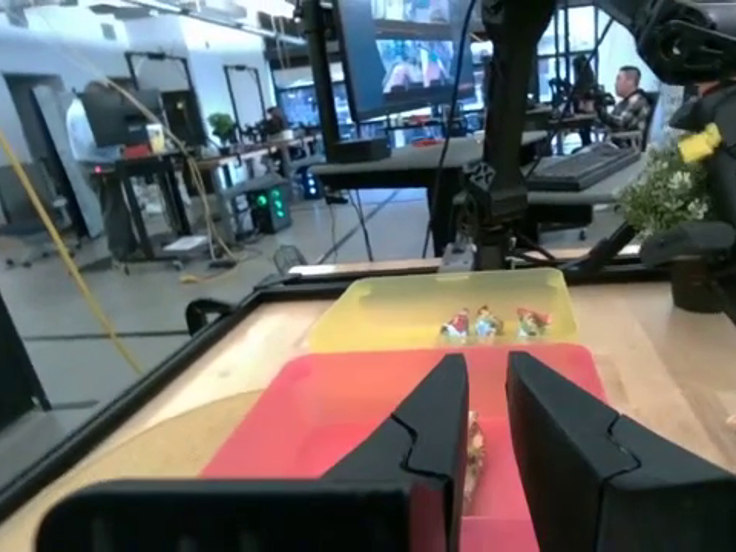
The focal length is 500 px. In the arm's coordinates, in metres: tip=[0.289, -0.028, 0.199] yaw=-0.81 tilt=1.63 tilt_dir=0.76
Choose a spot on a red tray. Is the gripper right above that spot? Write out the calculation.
Red tray: at (335, 393)
Spot straight below the gripper: below the image
Gap right in the image ≈ -0.119 m
Gap up in the image ≈ 0.303 m
Image right, in the arm's axes = (cos(yaw), sin(yaw)) = (cos(-0.81), sin(-0.81)) = (0.689, -0.724)
Image up, in the arm's axes = (-sin(yaw), cos(yaw)) = (0.724, 0.689)
Move = gap right × image right + gap up × image up = -0.119 × (0.689, -0.724) + 0.303 × (0.724, 0.689) = (0.137, 0.295) m
Goal = tip + move = (0.289, -0.028) + (0.137, 0.295) = (0.426, 0.267) m
Distance to move = √(0.137² + 0.295²) = 0.325 m
Lined up (within 0.02 m)? 0.325 ≥ 0.02, so no
